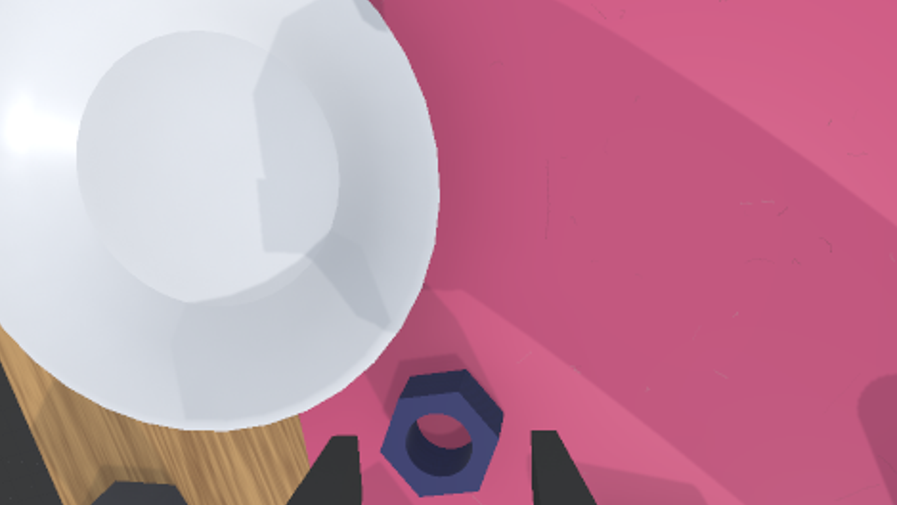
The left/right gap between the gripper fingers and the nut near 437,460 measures 5 millimetres to the left.
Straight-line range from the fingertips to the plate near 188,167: 129 millimetres.
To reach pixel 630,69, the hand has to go right.
